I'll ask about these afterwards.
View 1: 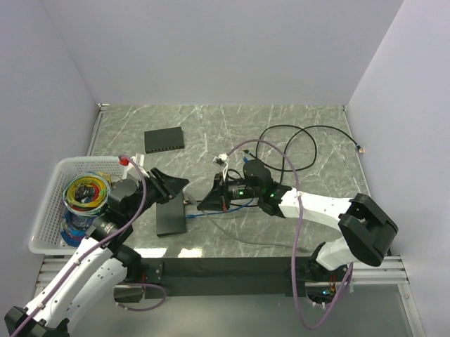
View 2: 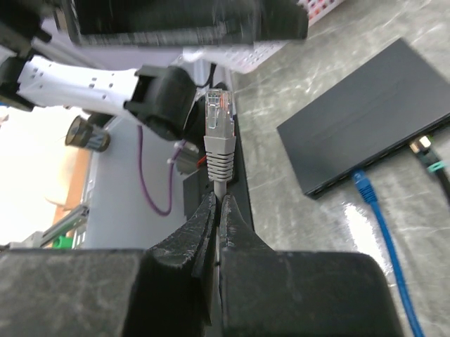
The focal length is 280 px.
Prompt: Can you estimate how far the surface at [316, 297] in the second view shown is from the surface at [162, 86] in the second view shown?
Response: 35.1 centimetres

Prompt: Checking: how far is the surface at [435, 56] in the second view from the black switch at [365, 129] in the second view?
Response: 10.2 centimetres

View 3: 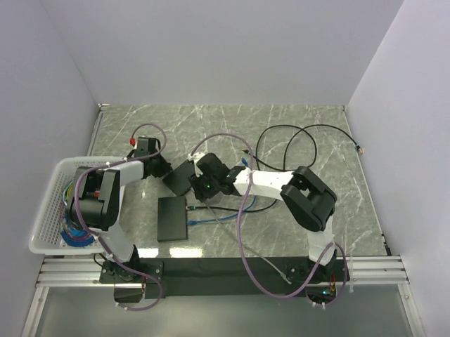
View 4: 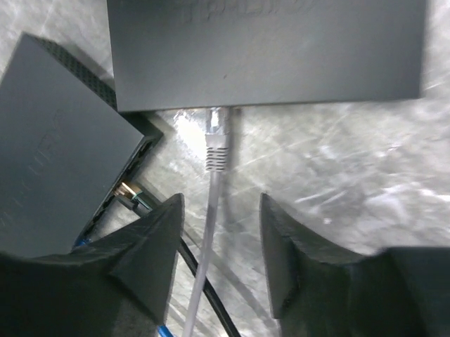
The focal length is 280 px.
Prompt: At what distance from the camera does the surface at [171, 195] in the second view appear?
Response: 48.9 centimetres

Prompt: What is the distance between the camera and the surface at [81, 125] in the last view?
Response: 17.0 centimetres

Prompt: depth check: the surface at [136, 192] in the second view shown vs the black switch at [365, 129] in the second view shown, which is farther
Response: the surface at [136, 192] in the second view shown

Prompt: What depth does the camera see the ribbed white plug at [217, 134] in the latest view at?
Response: 16.5 centimetres

